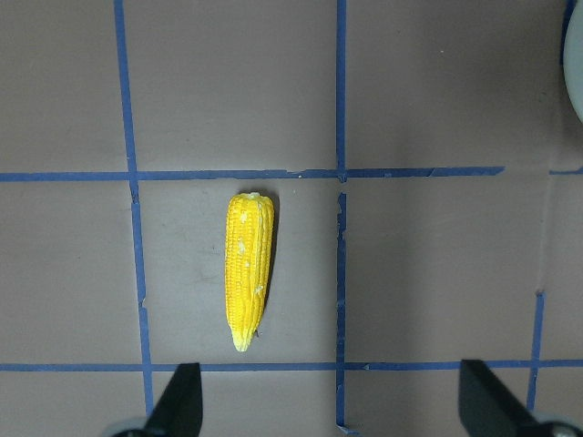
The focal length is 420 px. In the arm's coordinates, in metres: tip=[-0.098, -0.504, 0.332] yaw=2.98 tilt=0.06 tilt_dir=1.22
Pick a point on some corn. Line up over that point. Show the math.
Corn: at (250, 214)
Going straight down, the gripper lands at: (308, 221)
Gap right in the picture ≈ -0.063 m
Gap up in the picture ≈ 0.014 m
Picture right, in the arm's axes = (cos(yaw), sin(yaw)) = (cos(2.98), sin(2.98)) = (-0.987, 0.161)
Picture up, in the arm's axes = (-sin(yaw), cos(yaw)) = (-0.161, -0.987)
Move = gap right * picture right + gap up * picture up = -0.063 * (-0.987, 0.161) + 0.014 * (-0.161, -0.987) = (0.060, -0.024) m
Goal = tip + move = (-0.098, -0.504) + (0.060, -0.024) = (-0.038, -0.528) m
Length of the move = sqrt(0.060^2 + (-0.024)^2) = 0.065 m
Lined up before the move (within 0.02 m)? 0.065 >= 0.02, so no
